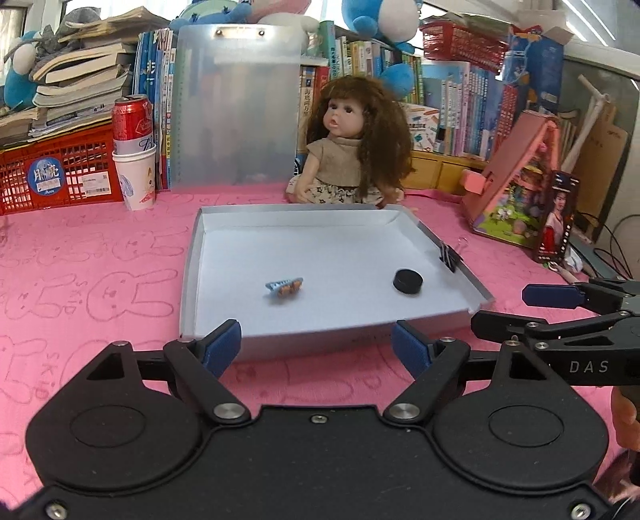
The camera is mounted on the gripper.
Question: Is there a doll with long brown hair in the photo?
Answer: Yes, there is.

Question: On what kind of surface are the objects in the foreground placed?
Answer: They are on a table covered with a pink cloth patterned with rabbit outlines.

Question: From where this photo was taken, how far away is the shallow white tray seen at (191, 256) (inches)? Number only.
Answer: 11.3

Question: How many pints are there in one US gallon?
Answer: Eight pints.

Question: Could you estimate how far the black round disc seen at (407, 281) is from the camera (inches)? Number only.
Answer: 12.8

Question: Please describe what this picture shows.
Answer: A black robotic gripper faces a shallow white tray holding two small objects, with a doll, books, baskets and toys arranged behind it.

